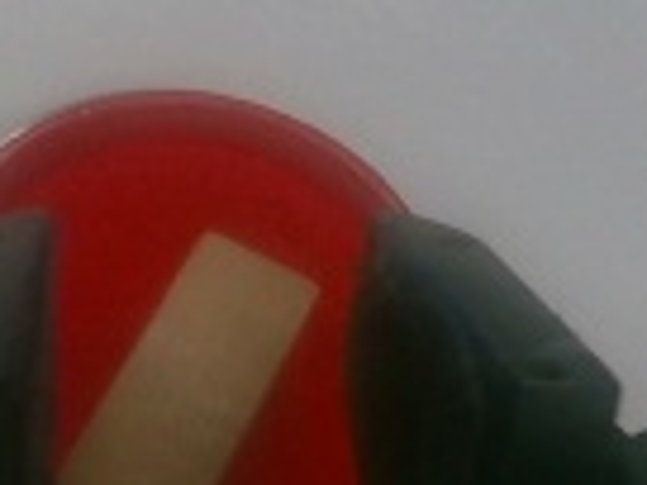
> Depth-wise, which is further back, the red dish near (121, 206) or the point at (421, 249)?
[A] the red dish near (121, 206)
[B] the point at (421, 249)
A
> Along the viewing direction, how far away is the point at (130, 430)?
[A] 2.5 inches
[B] 0.7 inches
[C] 4.7 inches
[D] 1.3 inches
C
> the point at (197, 435) or the point at (544, 26) nearer to camera
[A] the point at (544, 26)
[B] the point at (197, 435)
B
> depth of the point at (549, 78)
[A] 12.7 inches
[B] 7.6 inches
B
> Quick one: depth of the point at (321, 439)?
[A] 2.9 inches
[B] 5.4 inches
[C] 1.6 inches
B
> Distance, the point at (321, 439) to the red dish near (121, 206)?
[A] 1.1 inches
[B] 1.7 inches
B
